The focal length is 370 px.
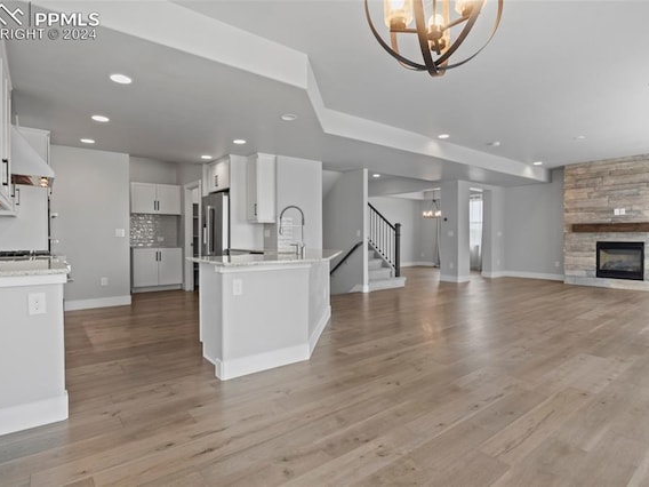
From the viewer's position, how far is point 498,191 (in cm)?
1012

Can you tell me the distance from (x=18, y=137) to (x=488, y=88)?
461 centimetres

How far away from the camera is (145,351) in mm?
3636

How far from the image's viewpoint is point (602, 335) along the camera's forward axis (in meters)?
4.20

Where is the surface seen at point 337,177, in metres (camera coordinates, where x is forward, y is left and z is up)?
(7.96, -0.28, 1.41)

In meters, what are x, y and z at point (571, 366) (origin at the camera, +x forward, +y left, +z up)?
(3.22, -2.15, -1.07)

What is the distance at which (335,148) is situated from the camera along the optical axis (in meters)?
5.52

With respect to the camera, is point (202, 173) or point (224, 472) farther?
point (202, 173)

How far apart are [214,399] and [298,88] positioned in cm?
259

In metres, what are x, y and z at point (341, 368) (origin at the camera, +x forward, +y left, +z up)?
(3.16, -0.14, -1.07)

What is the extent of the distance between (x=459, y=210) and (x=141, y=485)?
8694mm

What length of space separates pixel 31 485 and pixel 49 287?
3.52ft

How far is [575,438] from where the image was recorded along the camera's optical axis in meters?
2.09

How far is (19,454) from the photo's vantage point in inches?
75.8

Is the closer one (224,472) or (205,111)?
(224,472)

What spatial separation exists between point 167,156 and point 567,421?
616cm

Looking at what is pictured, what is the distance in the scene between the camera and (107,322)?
15.7 ft

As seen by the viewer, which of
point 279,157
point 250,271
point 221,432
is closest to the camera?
point 221,432

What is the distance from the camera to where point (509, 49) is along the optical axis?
3184 mm

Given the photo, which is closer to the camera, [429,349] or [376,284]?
[429,349]

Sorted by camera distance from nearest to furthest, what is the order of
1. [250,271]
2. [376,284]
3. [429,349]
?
[250,271] < [429,349] < [376,284]

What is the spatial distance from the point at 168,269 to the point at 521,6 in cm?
702

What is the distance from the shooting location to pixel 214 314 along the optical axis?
10.5ft
